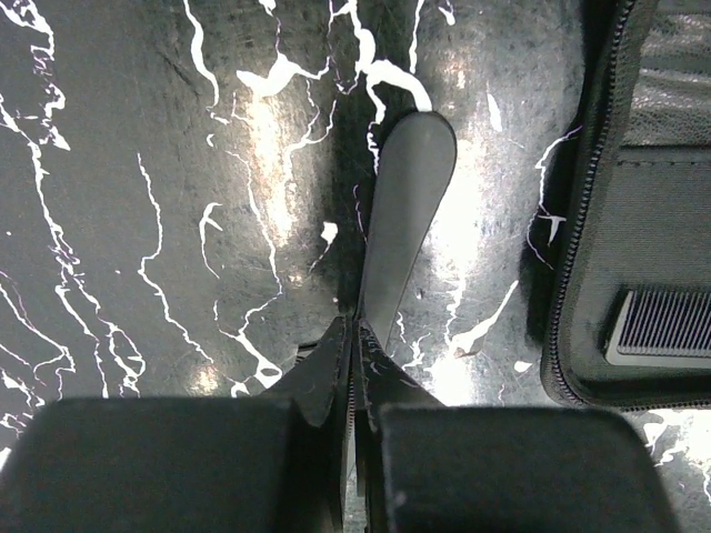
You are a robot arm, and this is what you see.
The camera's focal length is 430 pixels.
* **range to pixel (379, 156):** 0.126 meters.
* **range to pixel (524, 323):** 0.155 meters.
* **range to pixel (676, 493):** 0.202 meters.
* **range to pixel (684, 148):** 0.115 meters.
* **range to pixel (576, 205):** 0.118 meters.
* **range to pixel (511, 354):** 0.162 meters.
